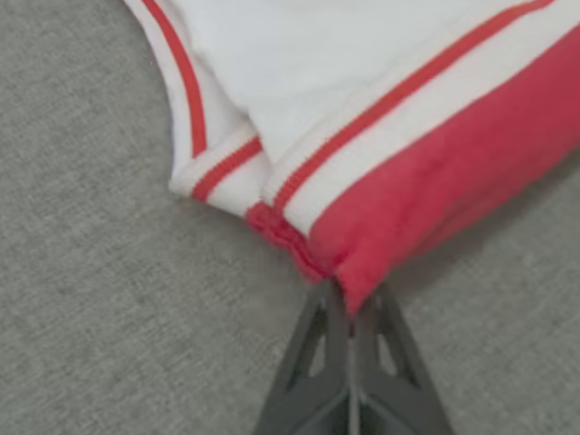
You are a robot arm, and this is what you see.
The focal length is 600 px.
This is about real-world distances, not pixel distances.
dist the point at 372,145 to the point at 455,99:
2 centimeters
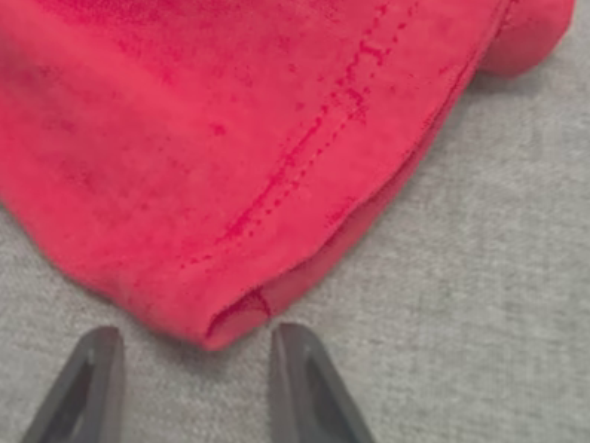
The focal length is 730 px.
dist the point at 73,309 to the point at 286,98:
5 centimeters
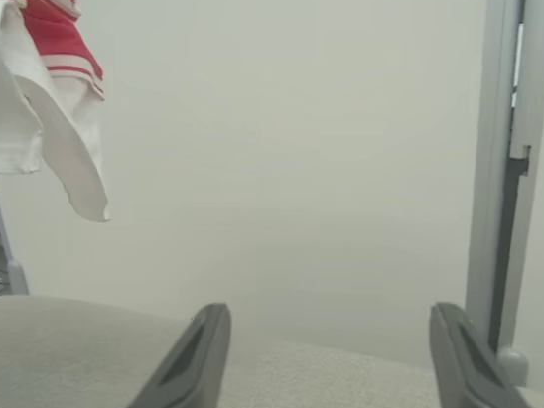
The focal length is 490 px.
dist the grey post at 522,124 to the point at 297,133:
29 centimeters
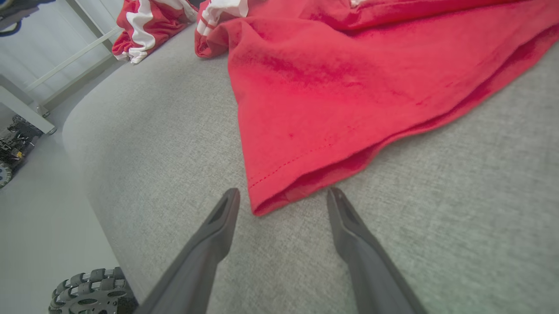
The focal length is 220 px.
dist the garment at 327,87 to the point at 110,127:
25 centimeters
